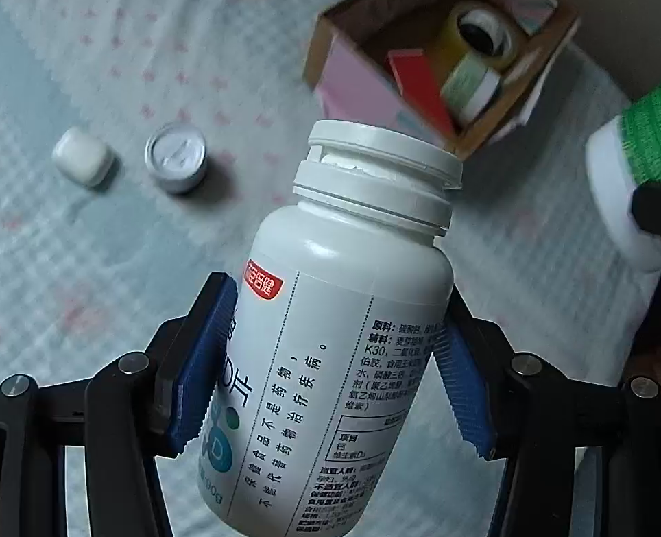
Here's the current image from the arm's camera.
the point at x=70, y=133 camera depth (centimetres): 32
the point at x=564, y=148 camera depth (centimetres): 45
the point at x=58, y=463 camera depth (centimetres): 7
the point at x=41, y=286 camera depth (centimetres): 31
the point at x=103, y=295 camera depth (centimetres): 32
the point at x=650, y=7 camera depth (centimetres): 48
